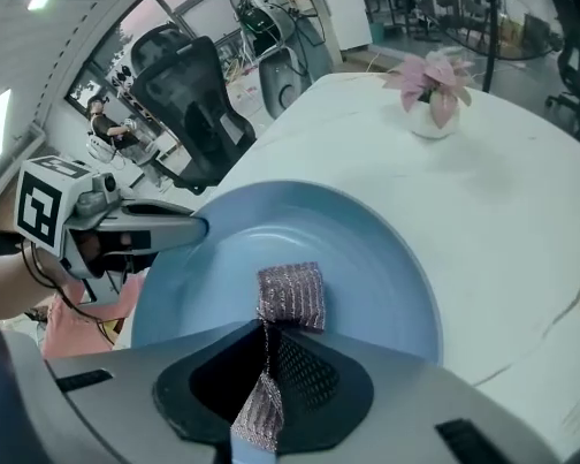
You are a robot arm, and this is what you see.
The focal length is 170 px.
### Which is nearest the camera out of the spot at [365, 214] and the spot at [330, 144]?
the spot at [365, 214]

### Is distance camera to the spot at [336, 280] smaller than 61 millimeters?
Nope

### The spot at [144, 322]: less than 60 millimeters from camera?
Nope

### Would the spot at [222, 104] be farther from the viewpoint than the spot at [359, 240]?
Yep

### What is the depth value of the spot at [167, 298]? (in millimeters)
Roughly 159 millimeters from the viewpoint.

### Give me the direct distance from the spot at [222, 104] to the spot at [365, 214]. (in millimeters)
That's roughly 965 millimeters.

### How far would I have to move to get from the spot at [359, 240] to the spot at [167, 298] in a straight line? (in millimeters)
Around 203 millimeters, point to point.

